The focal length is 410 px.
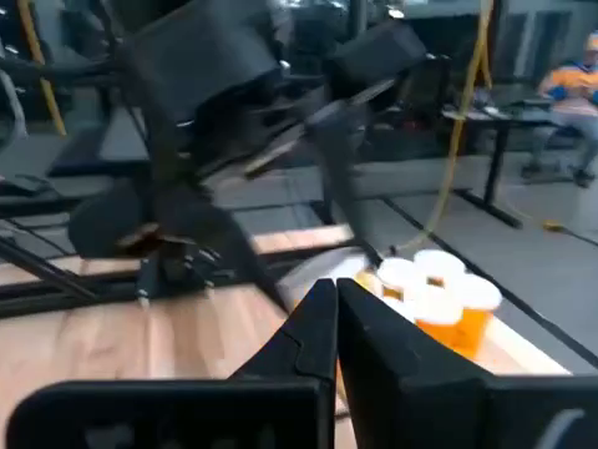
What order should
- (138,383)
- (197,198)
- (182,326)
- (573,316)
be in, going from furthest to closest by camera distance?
(573,316) → (182,326) → (197,198) → (138,383)

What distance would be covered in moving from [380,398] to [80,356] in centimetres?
59.4

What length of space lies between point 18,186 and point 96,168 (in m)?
0.169

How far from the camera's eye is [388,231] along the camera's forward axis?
108.63 inches

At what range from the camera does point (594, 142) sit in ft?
11.455

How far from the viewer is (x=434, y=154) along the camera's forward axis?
4070 mm

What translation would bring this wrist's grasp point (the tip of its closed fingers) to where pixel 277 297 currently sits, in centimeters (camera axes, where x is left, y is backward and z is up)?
(2.4, -11.9, -2.2)

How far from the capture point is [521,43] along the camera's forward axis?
12.072 ft

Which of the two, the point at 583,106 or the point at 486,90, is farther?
the point at 583,106

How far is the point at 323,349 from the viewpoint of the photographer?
0.066 m

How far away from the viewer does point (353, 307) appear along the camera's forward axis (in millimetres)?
85

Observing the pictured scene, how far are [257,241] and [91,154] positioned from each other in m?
0.540

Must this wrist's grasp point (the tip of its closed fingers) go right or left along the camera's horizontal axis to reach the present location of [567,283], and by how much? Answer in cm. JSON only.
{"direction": "right", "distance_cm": 148.9}

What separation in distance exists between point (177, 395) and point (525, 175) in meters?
4.488

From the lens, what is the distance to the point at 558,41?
3.685m

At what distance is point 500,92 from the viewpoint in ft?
9.357

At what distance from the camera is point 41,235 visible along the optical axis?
2.748 feet

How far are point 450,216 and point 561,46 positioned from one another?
85.14 inches

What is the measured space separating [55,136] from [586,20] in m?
4.371

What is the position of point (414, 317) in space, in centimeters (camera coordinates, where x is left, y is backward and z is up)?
(-8.9, -31.2, -7.2)

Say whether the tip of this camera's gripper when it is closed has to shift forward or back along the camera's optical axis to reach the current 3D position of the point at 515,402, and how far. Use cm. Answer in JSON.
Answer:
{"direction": "back", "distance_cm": 7.5}

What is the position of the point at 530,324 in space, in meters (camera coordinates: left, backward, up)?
(-1.100, -1.909, -0.478)

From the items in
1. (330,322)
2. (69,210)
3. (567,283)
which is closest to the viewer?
(330,322)

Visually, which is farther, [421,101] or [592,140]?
[592,140]

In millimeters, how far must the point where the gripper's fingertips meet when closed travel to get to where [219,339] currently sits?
517

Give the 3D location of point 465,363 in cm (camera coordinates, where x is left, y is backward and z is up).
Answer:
(-2.6, -6.3, -2.2)

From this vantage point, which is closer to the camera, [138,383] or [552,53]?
[138,383]
